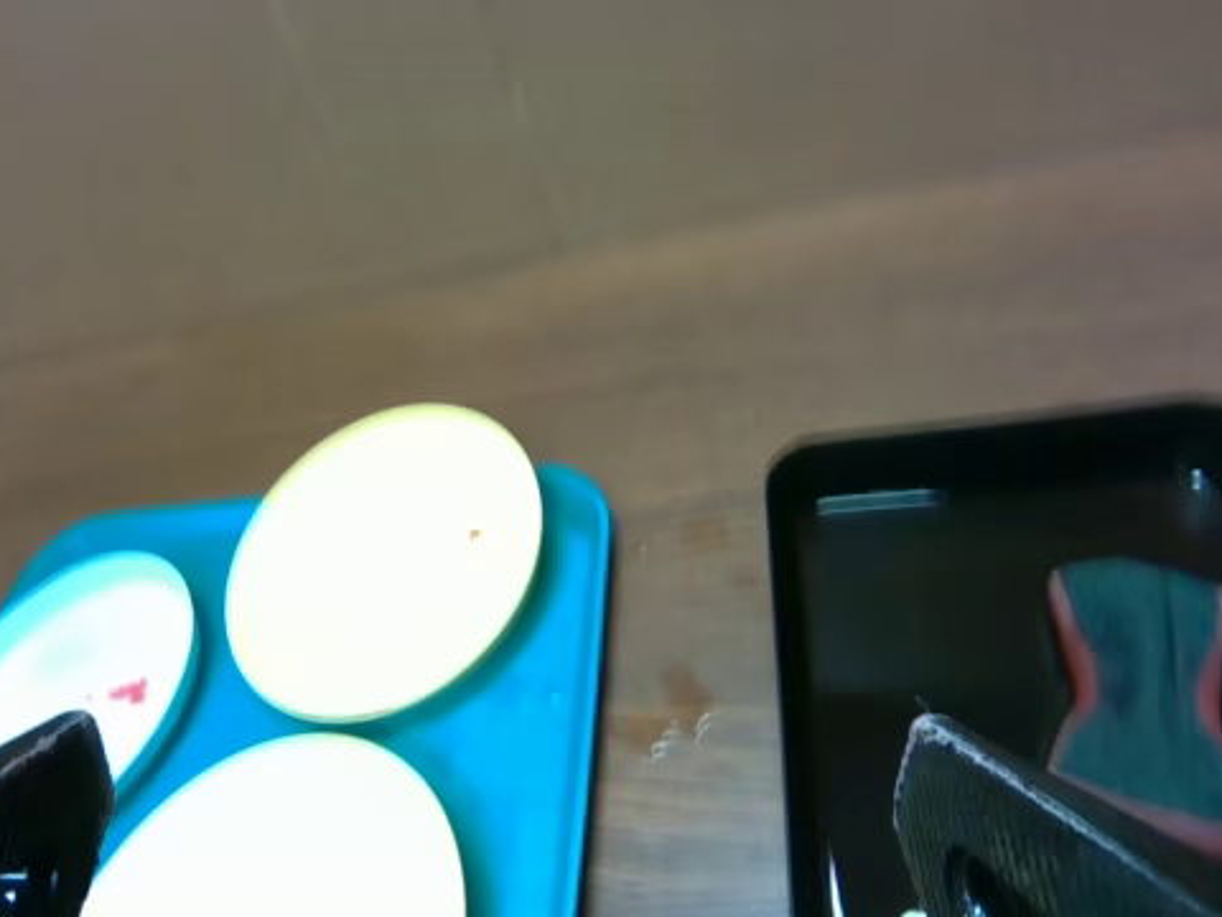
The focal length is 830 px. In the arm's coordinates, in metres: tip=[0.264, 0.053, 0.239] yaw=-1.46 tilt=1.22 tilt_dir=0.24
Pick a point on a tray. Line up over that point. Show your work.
Tray: at (927, 523)
Where the gripper would land: below the picture
Offset right in the picture ≈ 0.116 m
Offset up in the picture ≈ 0.196 m
Picture right, in the arm's axes = (cos(yaw), sin(yaw)) = (cos(-1.46), sin(-1.46)) = (0.111, -0.994)
Picture up, in the arm's axes = (-sin(yaw), cos(yaw)) = (0.994, 0.111)
Move = offset right × picture right + offset up × picture up = 0.116 × (0.111, -0.994) + 0.196 × (0.994, 0.111) = (0.208, -0.094) m
Goal = tip + move = (0.264, 0.053) + (0.208, -0.094) = (0.472, -0.041) m
Length of the move = √(0.208² + (-0.094)²) = 0.228 m
Lined up already (within 0.02 m)? 0.228 ≥ 0.02, so no
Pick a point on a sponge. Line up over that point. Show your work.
Sponge: at (1144, 750)
Where the gripper would land: below the picture
Offset right in the picture ≈ 0.141 m
Offset up in the picture ≈ 0.076 m
Picture right, in the arm's axes = (cos(yaw), sin(yaw)) = (cos(-1.46), sin(-1.46)) = (0.111, -0.994)
Picture up, in the arm's axes = (-sin(yaw), cos(yaw)) = (0.994, 0.111)
Move = offset right × picture right + offset up × picture up = 0.141 × (0.111, -0.994) + 0.076 × (0.994, 0.111) = (0.091, -0.132) m
Goal = tip + move = (0.264, 0.053) + (0.091, -0.132) = (0.355, -0.079) m
Length of the move = √(0.091² + (-0.132)²) = 0.160 m
Lined up already (within 0.02 m)? 0.160 ≥ 0.02, so no
